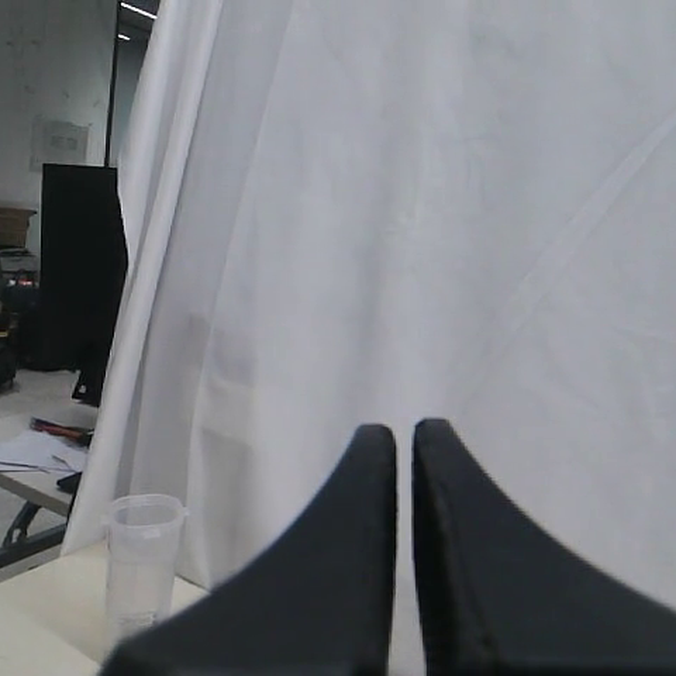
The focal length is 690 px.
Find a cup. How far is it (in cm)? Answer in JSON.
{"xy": [144, 524], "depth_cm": 79.1}
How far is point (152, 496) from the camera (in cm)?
80.2
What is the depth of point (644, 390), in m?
0.678
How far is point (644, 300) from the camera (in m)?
0.677
